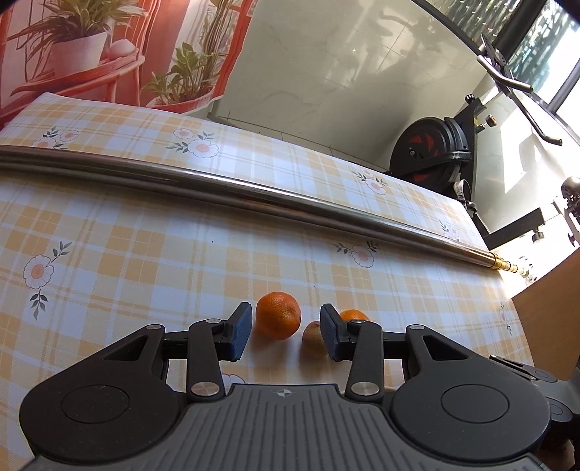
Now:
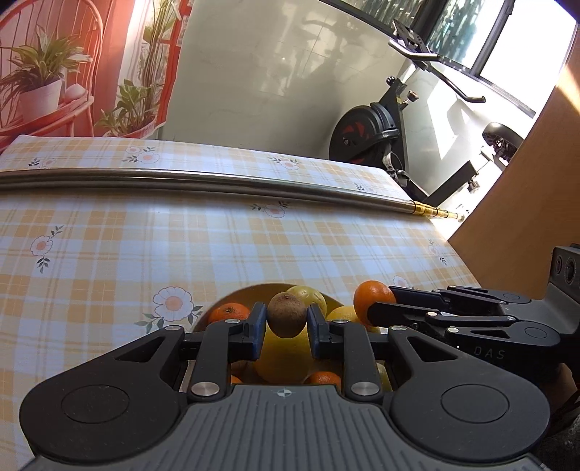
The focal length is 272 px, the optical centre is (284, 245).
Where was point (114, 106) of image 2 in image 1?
[167, 70]
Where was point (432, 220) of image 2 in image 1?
[503, 275]
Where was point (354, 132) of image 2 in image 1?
[422, 144]
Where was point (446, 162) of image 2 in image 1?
[510, 197]
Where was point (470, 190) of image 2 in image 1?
[534, 240]
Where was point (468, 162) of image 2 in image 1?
[538, 209]
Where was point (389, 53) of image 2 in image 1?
[468, 67]
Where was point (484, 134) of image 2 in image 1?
[563, 187]
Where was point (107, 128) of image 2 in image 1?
[156, 93]
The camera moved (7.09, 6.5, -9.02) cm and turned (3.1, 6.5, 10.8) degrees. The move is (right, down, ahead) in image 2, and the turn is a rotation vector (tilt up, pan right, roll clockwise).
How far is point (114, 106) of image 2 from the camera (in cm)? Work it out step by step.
In image 1: (167, 70)
Lens distortion: too large to triangulate
Estimated depth: about 69.7 cm
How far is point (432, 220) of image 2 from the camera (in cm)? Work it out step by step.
In image 1: (503, 275)
Lens distortion: too large to triangulate
Estimated depth: about 58.5 cm
